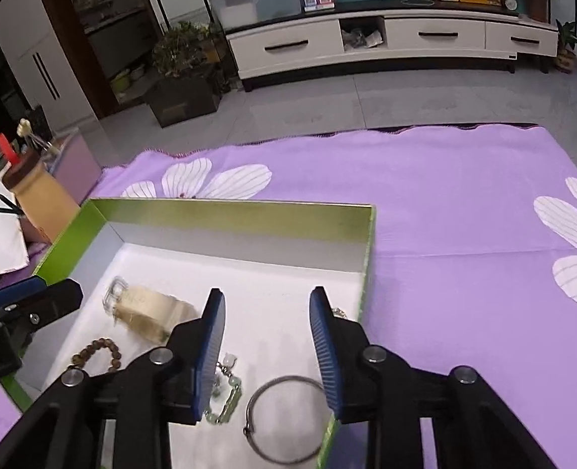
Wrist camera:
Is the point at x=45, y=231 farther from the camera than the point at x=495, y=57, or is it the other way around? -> The point at x=495, y=57
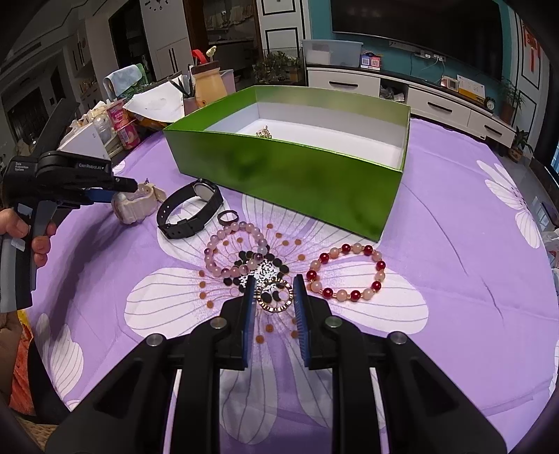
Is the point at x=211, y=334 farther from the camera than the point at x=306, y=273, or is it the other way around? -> The point at x=306, y=273
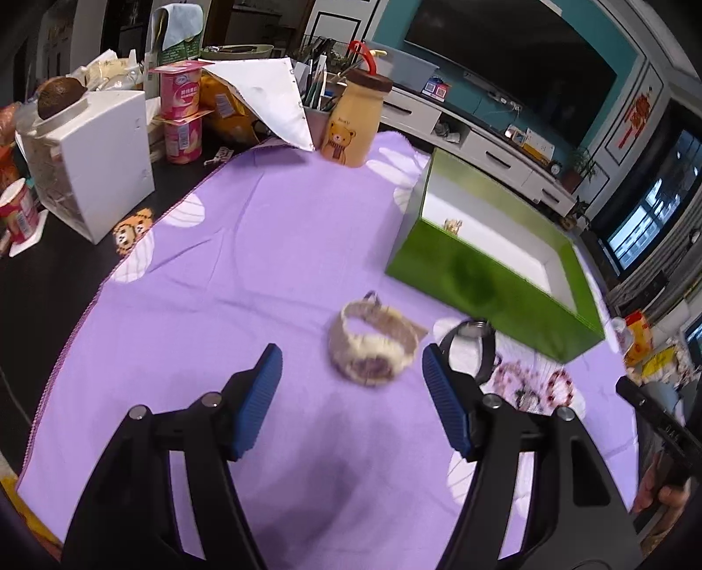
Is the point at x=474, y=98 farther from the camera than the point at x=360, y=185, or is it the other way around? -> The point at x=474, y=98
